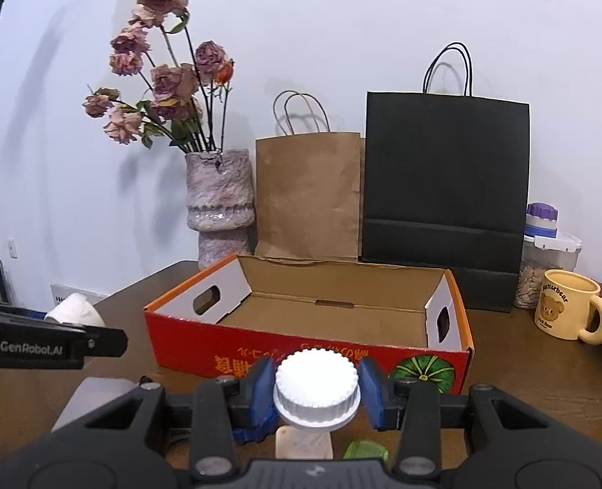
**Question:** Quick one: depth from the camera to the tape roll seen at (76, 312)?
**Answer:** Approx. 181 mm.

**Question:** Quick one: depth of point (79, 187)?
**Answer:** Approx. 926 mm.

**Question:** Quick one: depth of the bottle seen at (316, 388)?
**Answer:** Approx. 119 mm.

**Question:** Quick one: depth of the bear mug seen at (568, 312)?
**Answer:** Approx. 365 mm.

